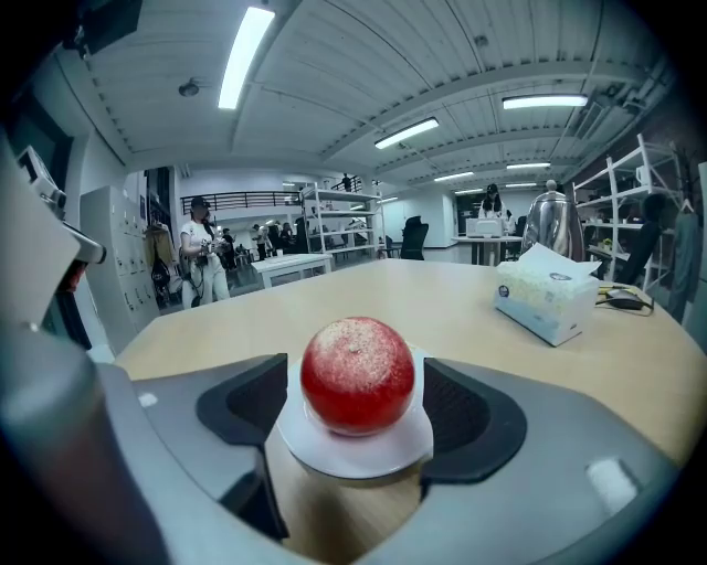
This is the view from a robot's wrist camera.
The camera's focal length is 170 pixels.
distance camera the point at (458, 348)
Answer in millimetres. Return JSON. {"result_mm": 170}
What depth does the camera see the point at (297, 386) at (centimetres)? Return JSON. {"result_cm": 13.8}
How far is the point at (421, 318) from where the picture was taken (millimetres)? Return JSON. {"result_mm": 250}
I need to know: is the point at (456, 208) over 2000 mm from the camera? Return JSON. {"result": true}
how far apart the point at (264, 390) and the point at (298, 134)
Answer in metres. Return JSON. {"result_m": 3.480}
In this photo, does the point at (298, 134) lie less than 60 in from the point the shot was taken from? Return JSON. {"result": false}
